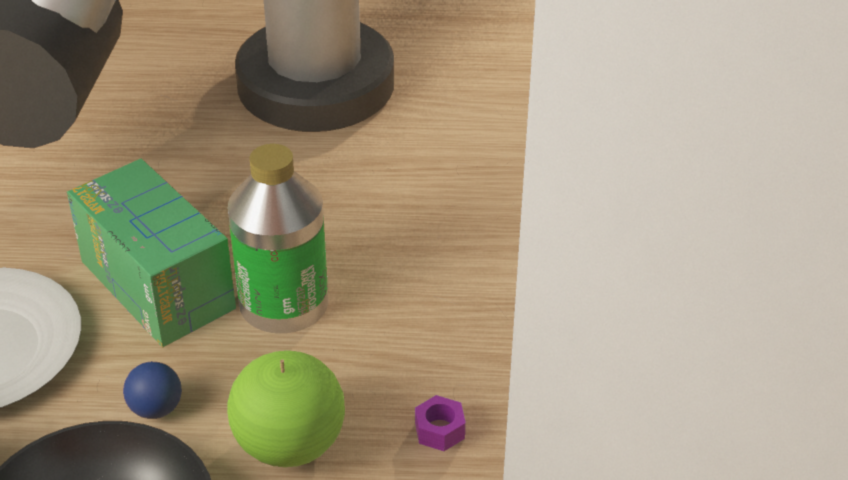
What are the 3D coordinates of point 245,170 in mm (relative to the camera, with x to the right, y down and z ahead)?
(-151, -59, 1166)

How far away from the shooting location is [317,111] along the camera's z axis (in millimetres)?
1187

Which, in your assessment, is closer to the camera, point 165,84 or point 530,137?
point 530,137

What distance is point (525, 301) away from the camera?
0.627 meters

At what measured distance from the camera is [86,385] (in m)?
0.983

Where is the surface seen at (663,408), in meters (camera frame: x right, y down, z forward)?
(0.093, 0.065, 0.536)

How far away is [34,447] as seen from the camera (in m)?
0.899

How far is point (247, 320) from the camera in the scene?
1030 millimetres

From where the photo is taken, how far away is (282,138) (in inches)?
47.23

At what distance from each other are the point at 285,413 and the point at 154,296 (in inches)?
6.13

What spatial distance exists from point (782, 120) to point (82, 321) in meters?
0.725

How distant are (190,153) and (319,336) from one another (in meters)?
0.251

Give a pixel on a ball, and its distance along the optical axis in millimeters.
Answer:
[152,390], 934 millimeters

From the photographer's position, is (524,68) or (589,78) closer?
(589,78)

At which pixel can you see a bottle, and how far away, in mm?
(278, 244), 964 mm

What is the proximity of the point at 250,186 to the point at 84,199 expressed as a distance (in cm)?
14.5

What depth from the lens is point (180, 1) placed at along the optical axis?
1365 millimetres

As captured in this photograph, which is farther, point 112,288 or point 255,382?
point 112,288

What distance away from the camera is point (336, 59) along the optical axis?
119.4 cm
